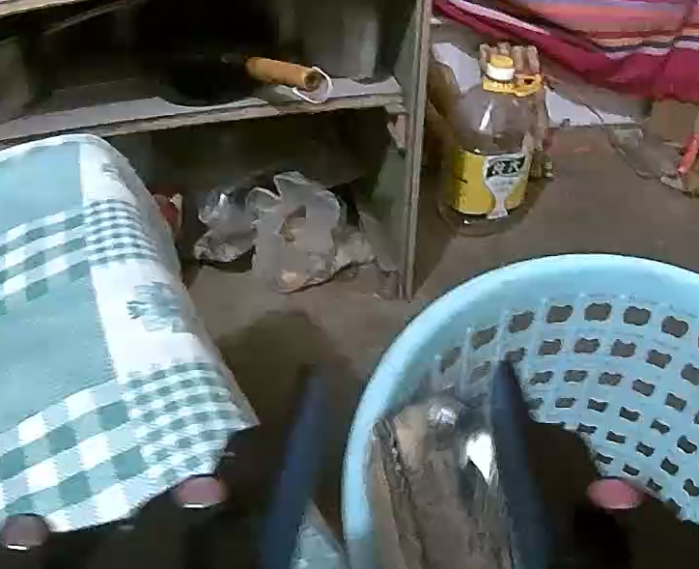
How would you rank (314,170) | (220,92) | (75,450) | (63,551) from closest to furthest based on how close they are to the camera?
(63,551) → (75,450) → (220,92) → (314,170)

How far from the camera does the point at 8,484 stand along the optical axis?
212mm

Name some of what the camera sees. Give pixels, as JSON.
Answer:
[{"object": "blurred grey wrapper", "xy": [444, 549]}]

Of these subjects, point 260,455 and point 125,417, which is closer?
point 260,455

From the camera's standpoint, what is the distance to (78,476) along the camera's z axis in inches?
8.58

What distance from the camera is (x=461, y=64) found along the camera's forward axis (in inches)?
45.68

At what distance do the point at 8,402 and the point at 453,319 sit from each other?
21.0 cm

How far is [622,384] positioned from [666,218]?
3.373ft

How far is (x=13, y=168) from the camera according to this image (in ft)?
1.239

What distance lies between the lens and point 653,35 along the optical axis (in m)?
1.170

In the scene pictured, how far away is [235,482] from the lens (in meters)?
0.086

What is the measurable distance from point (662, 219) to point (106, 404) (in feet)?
4.043

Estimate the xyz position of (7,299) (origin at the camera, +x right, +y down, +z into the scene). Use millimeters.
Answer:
(-188, 12, 289)

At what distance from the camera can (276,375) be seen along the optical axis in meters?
0.885

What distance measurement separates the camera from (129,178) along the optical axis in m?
0.407

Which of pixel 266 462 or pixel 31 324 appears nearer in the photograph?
pixel 266 462

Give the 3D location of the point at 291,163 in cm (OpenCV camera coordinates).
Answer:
(-10.0, -20.2, 99.3)

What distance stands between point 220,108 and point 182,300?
1.603ft
